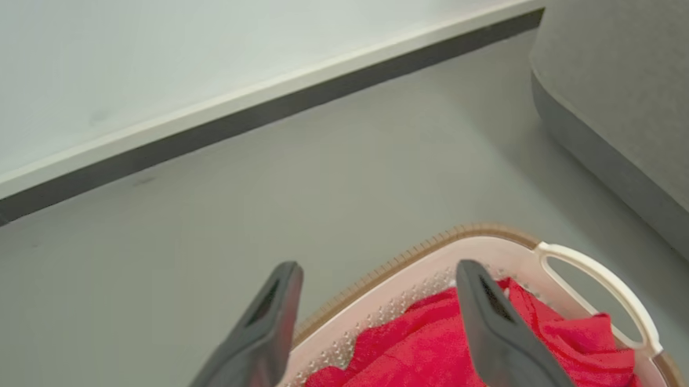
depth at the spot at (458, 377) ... 27.3 cm
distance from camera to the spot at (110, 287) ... 47.6 cm
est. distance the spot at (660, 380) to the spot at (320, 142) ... 50.4 cm
